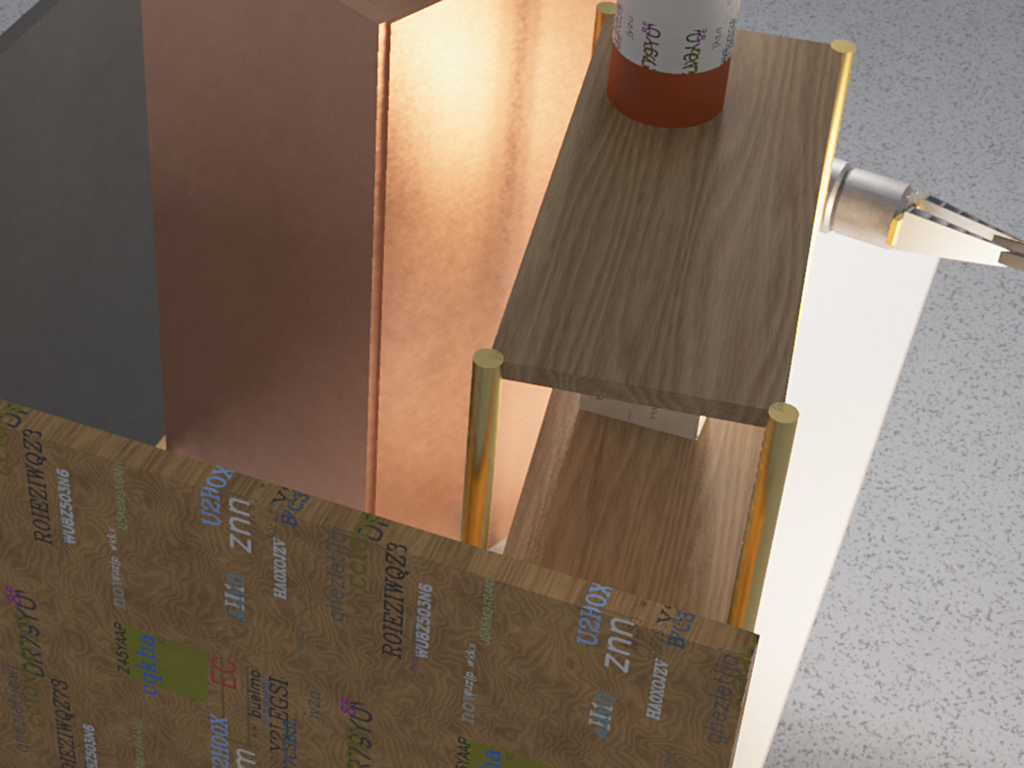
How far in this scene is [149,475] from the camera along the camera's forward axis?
1187 mm

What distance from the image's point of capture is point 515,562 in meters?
1.149

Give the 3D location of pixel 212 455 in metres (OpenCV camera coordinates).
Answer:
(-0.253, 0.060, 1.746)

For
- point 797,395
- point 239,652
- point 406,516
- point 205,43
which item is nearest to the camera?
point 239,652

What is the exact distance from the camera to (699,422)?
146.5cm

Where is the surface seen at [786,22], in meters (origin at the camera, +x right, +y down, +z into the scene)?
(0.512, -0.675, 3.855)

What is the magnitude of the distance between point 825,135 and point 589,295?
0.235 metres

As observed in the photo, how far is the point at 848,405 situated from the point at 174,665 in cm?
86.3

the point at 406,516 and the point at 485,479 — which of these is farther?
the point at 406,516

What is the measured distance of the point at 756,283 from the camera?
118.1 centimetres

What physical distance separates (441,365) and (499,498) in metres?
0.207

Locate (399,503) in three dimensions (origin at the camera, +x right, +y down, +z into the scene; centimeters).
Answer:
(-8.9, 9.4, 162.9)

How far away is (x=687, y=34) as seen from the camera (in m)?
1.254

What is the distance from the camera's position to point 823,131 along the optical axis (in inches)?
51.43

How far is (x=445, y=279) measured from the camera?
4.980 ft

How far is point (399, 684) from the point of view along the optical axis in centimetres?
122.1

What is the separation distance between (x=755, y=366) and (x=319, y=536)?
26.3 cm

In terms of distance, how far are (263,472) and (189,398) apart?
0.097 meters

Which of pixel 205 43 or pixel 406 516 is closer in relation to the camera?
pixel 205 43

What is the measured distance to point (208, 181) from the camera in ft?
5.109

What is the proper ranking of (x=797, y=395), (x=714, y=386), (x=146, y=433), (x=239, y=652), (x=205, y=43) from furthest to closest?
(x=146, y=433)
(x=797, y=395)
(x=205, y=43)
(x=239, y=652)
(x=714, y=386)

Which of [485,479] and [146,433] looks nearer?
[485,479]

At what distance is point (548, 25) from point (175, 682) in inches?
20.58
